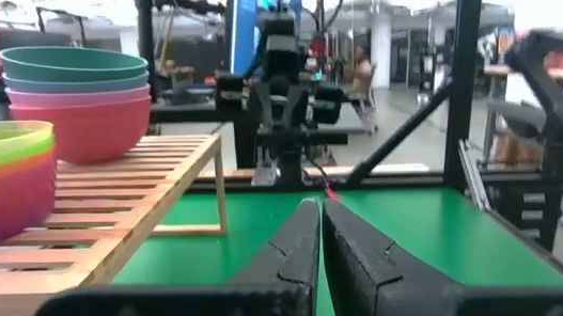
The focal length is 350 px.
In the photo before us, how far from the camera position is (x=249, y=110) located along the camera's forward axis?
20.12 inches

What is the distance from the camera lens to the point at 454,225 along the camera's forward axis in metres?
0.60

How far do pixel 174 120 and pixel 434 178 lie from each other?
2.792 ft

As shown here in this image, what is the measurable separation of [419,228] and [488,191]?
1.022 ft

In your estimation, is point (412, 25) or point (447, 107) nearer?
point (447, 107)

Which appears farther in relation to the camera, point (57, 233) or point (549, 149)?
point (549, 149)

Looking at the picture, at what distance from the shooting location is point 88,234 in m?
0.24

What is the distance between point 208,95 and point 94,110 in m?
0.94

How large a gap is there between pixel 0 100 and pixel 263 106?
4525mm

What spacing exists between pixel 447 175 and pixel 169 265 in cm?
61.0

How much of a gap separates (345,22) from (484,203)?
448.6 centimetres

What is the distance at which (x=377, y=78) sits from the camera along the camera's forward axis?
191.09 inches

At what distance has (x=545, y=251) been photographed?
50.2 cm

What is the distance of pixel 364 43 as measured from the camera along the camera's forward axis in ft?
15.57

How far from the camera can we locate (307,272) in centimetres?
6.3

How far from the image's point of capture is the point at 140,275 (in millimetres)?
488

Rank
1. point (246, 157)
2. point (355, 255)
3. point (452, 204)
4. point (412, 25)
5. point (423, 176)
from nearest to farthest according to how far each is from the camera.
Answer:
point (355, 255) < point (452, 204) < point (423, 176) < point (246, 157) < point (412, 25)

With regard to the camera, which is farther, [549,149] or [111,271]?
[549,149]

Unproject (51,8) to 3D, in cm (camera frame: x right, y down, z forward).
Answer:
(-269.4, -176.0, 404.1)

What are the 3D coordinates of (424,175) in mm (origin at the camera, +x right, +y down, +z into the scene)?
(338, 42, 809)

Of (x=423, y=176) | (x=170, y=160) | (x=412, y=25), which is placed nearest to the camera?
(x=170, y=160)

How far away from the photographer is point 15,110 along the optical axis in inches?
14.36

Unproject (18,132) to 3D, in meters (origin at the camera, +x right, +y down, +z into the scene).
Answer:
(-0.220, -0.021, 0.291)
